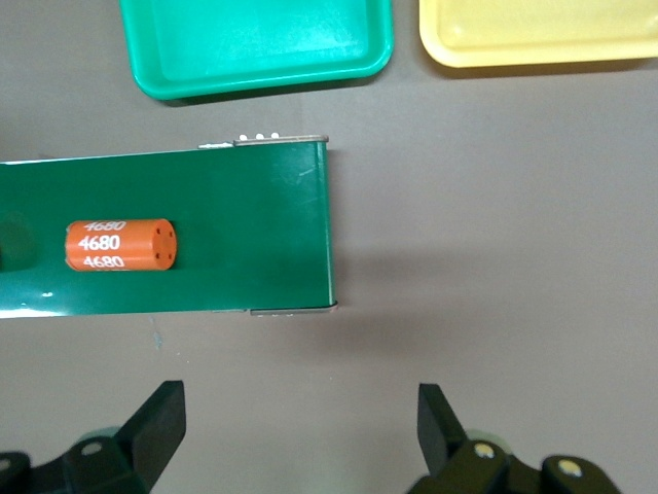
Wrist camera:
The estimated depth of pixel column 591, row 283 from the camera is 42 cm.
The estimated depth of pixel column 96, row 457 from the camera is 10 cm.
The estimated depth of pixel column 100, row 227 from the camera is 33 cm.
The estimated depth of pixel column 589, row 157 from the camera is 40 cm.
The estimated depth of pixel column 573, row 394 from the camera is 45 cm.
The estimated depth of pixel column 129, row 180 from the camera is 36 cm.
